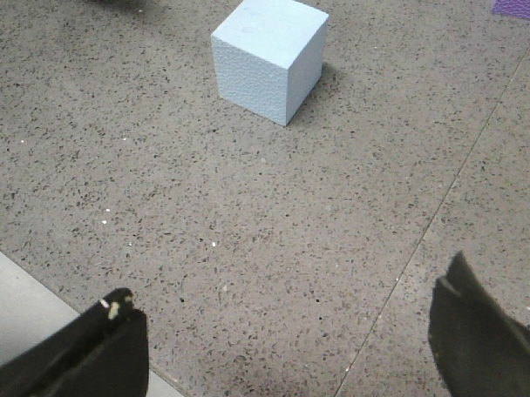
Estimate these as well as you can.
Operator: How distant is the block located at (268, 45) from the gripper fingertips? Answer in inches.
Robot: Around 8.2 inches.
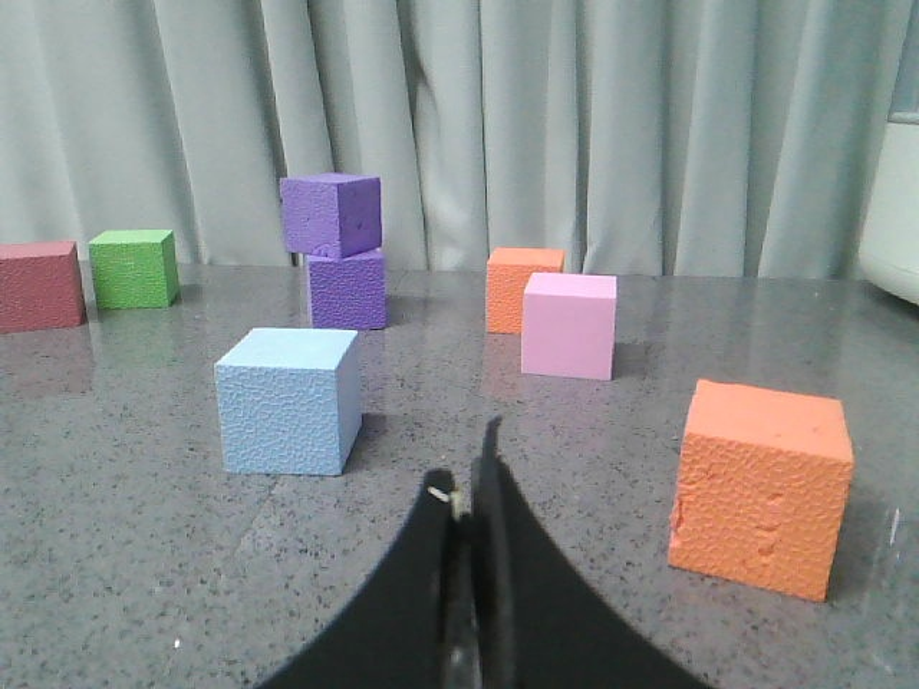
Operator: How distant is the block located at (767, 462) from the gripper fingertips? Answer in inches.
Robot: Around 6.9 inches.
